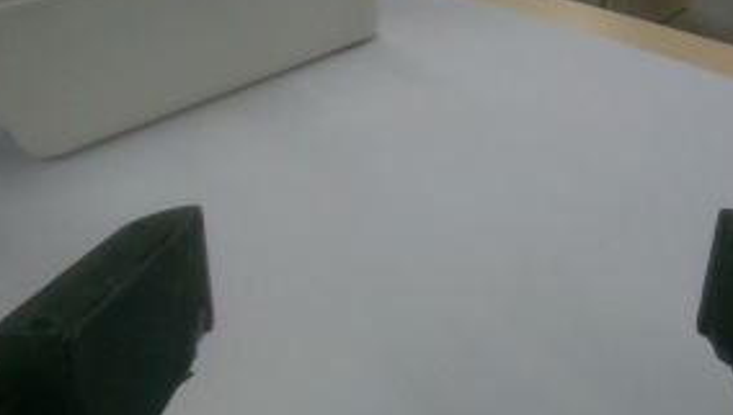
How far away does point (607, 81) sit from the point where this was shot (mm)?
365 millimetres from the camera.

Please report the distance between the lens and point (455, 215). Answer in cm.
Roughly 27.9 centimetres from the viewpoint.

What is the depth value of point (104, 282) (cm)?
I'd estimate 6.9 centimetres.

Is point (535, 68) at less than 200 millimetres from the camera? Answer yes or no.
No

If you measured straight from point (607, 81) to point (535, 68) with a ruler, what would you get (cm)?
Estimated: 5.0 centimetres.

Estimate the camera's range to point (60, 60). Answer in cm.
That's 31.9 centimetres.

